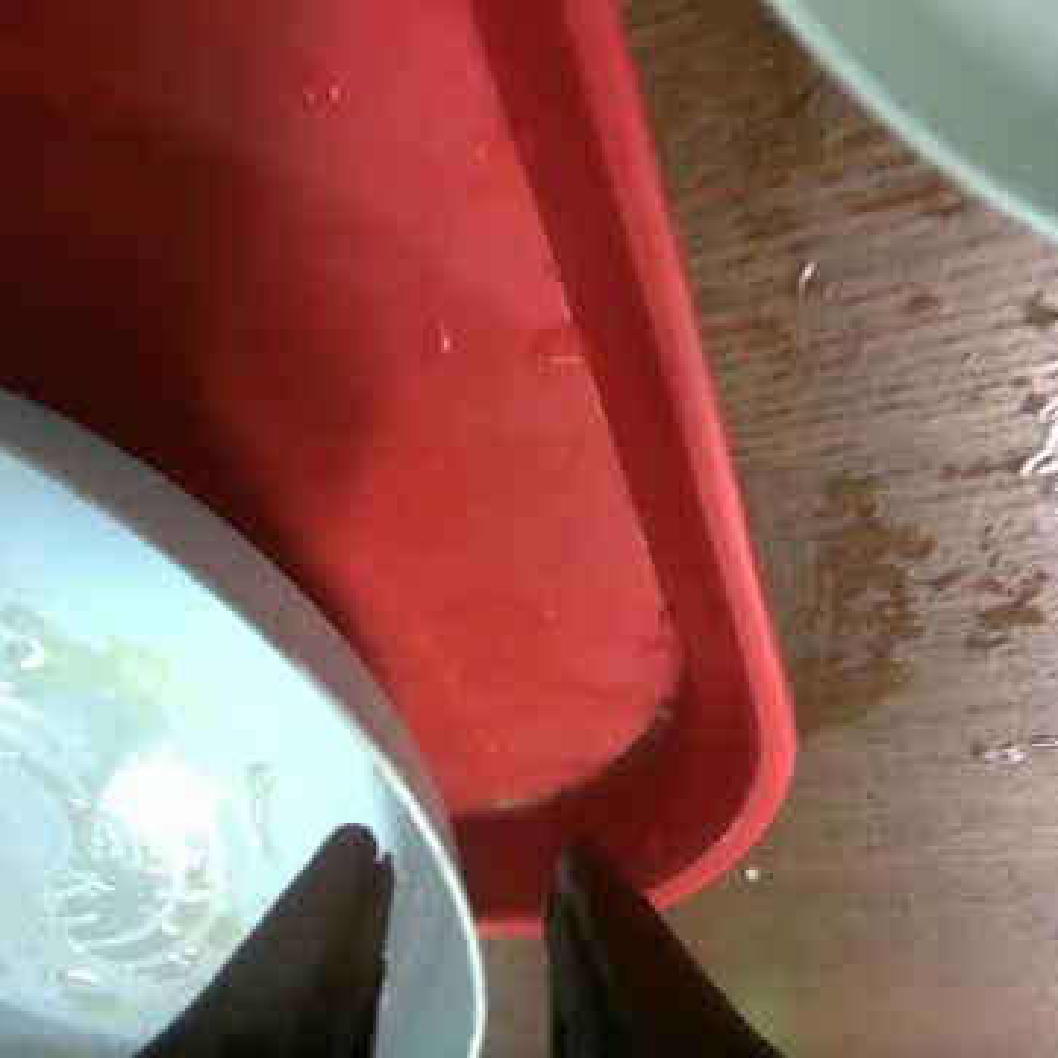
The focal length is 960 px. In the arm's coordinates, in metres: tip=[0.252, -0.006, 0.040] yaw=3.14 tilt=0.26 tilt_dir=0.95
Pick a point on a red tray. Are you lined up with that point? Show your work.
Red tray: pixel (268, 224)
Where the gripper would land: (511, 579)
Gap right in the picture: about -0.029 m
Gap up in the picture: about 0.048 m
Picture right, in the arm's axes = (cos(yaw), sin(yaw)) = (cos(3.14), sin(3.14)) = (-1.000, 0.002)
Picture up, in the arm's axes = (-sin(yaw), cos(yaw)) = (-0.002, -1.000)
Move = gap right * picture right + gap up * picture up = -0.029 * (-1.000, 0.002) + 0.048 * (-0.002, -1.000) = (0.029, -0.048) m
New position = tip + move = (0.252, -0.006) + (0.029, -0.048) = (0.281, -0.054) m
Length of the move = sqrt(0.029^2 + (-0.048)^2) = 0.056 m
Lined up (within 0.02 m)? 0.056 >= 0.02, so no
